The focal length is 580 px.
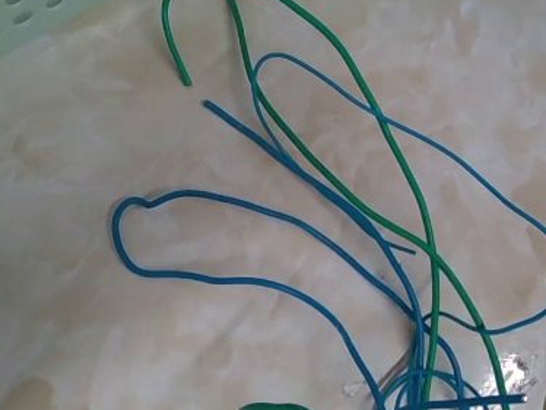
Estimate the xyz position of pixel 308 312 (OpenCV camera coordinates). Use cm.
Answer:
(1.5, 4.5, 24.4)

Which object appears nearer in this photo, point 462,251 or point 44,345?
point 44,345

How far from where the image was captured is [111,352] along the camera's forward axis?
22.6 centimetres

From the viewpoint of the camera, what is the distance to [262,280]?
232 millimetres

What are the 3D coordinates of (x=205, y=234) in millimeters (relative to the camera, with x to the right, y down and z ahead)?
(-29, 12, 244)

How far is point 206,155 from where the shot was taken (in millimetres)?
252

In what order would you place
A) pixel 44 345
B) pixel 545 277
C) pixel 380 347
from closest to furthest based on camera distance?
1. pixel 44 345
2. pixel 380 347
3. pixel 545 277

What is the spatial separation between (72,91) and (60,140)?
23 mm

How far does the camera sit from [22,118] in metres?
0.240

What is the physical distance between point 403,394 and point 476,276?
63 millimetres

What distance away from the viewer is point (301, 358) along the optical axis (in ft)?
0.786

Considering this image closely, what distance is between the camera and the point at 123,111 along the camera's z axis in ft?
0.818

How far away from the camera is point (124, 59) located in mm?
255

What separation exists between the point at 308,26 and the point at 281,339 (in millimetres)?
148

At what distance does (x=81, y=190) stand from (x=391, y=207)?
0.449 ft

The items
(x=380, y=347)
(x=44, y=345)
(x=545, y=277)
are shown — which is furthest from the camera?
(x=545, y=277)

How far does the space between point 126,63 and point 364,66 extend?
113 mm

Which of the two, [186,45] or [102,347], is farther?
[186,45]

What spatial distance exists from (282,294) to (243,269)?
2.0 cm

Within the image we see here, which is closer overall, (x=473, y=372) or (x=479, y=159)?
(x=473, y=372)

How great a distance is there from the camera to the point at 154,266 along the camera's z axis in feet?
0.775

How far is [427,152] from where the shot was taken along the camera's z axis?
27.4cm

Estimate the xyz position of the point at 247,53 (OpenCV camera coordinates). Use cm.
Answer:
(-1.2, -7.1, 26.5)
